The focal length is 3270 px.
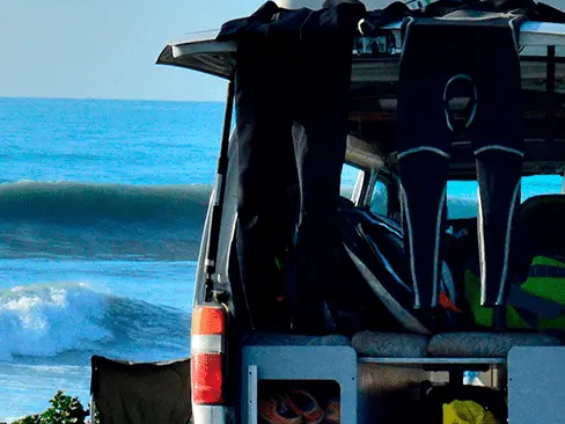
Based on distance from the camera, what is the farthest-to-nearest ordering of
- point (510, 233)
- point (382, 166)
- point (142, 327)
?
point (142, 327), point (382, 166), point (510, 233)

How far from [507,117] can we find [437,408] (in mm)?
2244

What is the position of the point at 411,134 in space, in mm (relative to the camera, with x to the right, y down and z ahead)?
(369, -220, 9363)

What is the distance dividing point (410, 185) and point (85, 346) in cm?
3156

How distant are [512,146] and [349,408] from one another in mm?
912

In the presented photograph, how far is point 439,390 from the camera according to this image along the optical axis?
11451 mm

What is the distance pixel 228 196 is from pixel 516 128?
109cm

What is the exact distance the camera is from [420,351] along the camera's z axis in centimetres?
949

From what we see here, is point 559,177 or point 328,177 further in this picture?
point 559,177

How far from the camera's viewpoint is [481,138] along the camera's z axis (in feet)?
30.6

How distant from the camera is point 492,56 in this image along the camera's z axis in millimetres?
9319

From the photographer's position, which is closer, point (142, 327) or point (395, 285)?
point (395, 285)

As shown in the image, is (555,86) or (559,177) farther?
(559,177)

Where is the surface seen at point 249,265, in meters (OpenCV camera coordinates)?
(-0.10, 0.16, 9.89)

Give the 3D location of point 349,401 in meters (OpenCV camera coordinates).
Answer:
(0.19, 0.55, 9.51)

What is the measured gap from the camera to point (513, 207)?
9.33 meters

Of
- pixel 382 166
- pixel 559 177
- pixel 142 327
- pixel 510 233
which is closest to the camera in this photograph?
pixel 510 233

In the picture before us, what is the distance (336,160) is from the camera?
972cm

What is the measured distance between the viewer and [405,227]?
9785 millimetres

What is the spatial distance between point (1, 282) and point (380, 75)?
42.2m

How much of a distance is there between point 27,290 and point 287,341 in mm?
35832

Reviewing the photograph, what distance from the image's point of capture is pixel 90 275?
5615cm

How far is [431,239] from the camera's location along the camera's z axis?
9.36m
